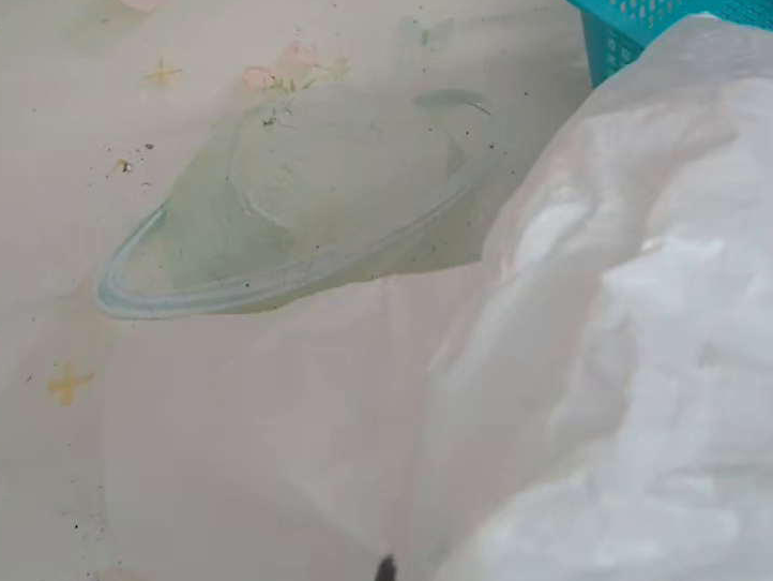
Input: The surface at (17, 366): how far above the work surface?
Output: 0.0 centimeters
